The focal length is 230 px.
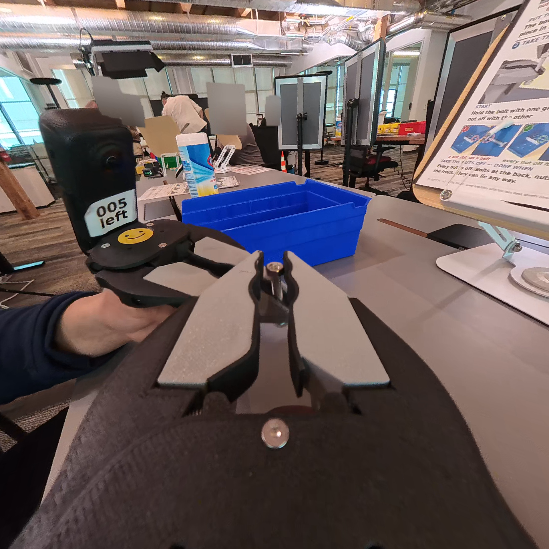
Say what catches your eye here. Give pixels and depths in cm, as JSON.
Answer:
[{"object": "wipes canister", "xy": [196, 166], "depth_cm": 64.2}, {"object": "blue bin", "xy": [297, 237], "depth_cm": 34.7}]

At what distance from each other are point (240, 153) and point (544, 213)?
197.5 centimetres

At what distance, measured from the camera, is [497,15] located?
0.52 meters

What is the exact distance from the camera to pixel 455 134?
30.2 cm

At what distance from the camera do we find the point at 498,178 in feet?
0.83

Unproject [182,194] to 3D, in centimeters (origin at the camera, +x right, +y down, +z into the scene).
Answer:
(-39.9, -35.0, 100.2)

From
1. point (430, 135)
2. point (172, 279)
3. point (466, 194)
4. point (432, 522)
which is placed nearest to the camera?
point (432, 522)

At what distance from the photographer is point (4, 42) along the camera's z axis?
4010 mm

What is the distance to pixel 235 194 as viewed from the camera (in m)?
0.48

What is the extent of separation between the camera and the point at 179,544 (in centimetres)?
3.6

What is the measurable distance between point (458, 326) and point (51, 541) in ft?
1.09

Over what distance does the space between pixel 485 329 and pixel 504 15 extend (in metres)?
0.73

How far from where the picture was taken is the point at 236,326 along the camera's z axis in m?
0.08

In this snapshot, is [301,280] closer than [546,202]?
Yes

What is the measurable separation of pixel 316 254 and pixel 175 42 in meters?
6.92

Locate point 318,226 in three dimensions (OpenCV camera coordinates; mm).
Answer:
(67, -72, 350)

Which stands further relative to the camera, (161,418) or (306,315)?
(306,315)

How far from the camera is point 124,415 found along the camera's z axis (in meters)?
0.06
